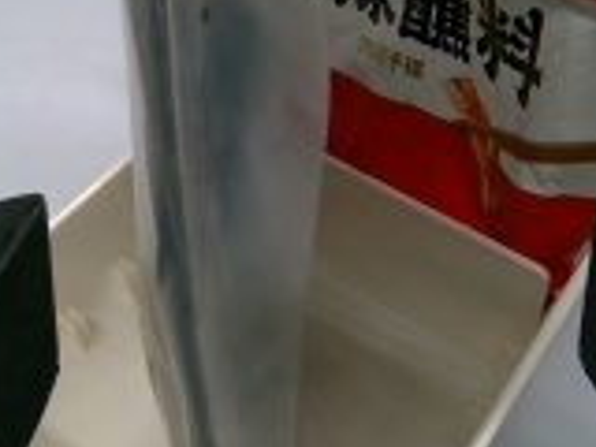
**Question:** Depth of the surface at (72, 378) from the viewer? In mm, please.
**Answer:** 268 mm.

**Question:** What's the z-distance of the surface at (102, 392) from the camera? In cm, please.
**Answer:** 26 cm.

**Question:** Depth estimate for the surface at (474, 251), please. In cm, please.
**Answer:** 24 cm.

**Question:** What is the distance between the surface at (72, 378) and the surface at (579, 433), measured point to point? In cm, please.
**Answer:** 16 cm.

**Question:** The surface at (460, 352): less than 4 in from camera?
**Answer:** No.

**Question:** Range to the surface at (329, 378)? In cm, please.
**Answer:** 27 cm.

